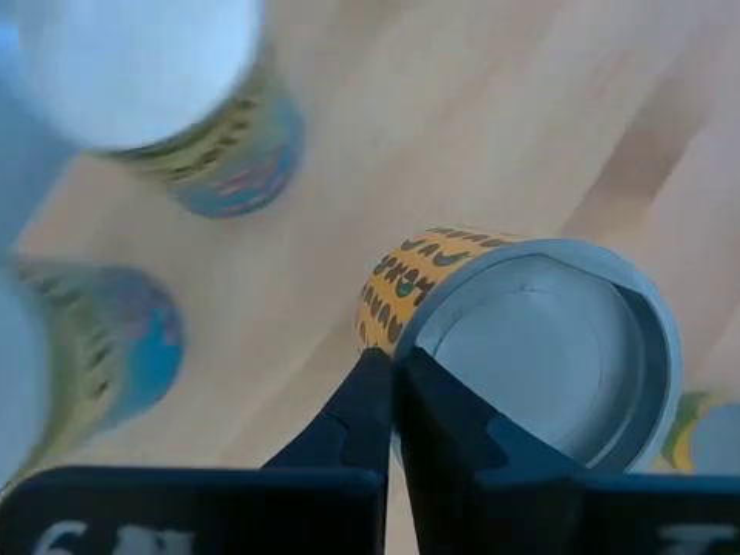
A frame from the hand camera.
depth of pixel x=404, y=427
9.0 cm.

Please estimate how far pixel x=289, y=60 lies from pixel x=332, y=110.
3.0 cm.

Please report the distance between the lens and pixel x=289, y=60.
22.1 cm.

